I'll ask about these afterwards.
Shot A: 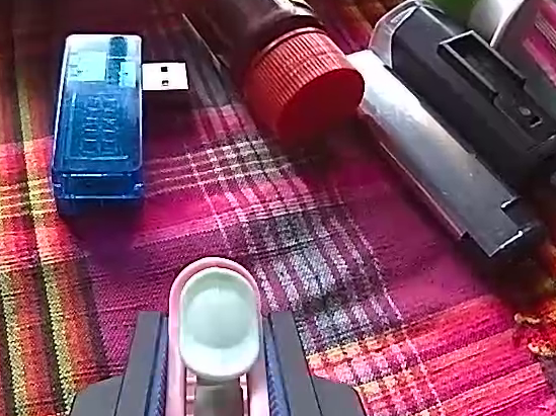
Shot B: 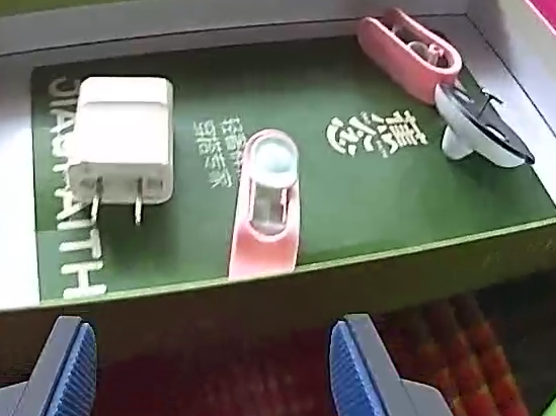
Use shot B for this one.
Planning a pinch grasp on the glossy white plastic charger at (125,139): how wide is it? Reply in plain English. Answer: About 3.5 centimetres, judging by the image.
